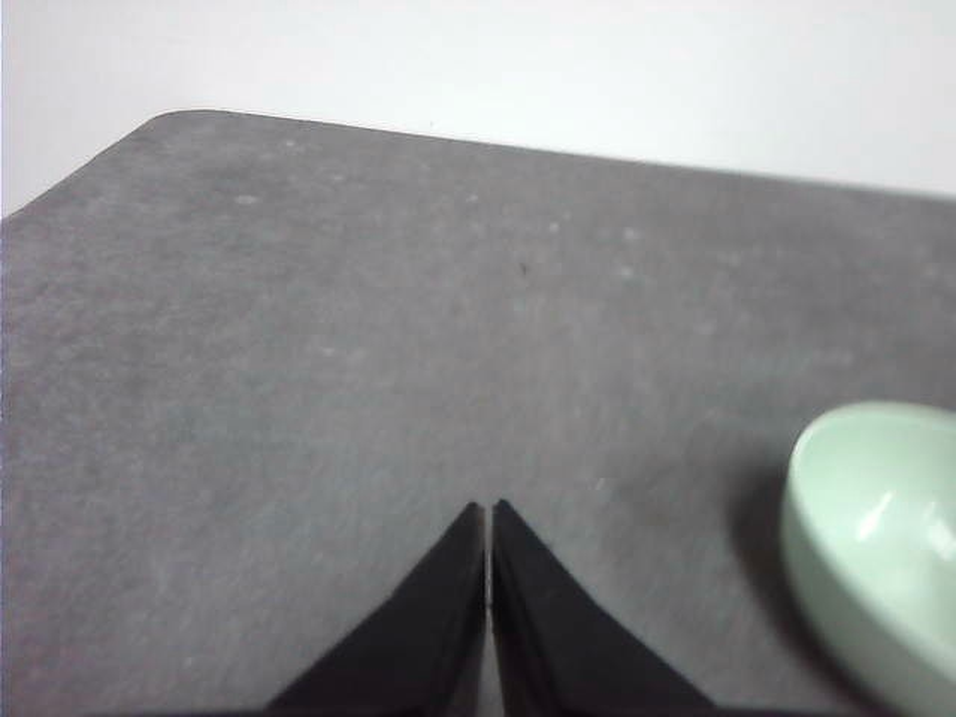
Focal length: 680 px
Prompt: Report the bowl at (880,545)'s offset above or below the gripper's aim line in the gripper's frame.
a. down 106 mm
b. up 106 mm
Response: a. down 106 mm

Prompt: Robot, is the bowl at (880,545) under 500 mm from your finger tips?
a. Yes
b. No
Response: a. Yes

